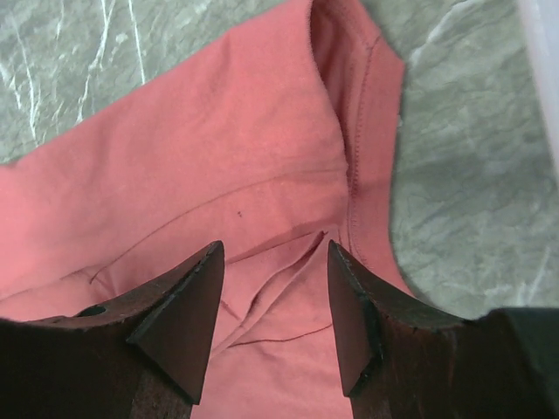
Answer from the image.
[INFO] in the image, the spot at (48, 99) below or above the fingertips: above
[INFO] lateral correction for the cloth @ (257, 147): left
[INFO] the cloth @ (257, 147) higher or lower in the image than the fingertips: higher
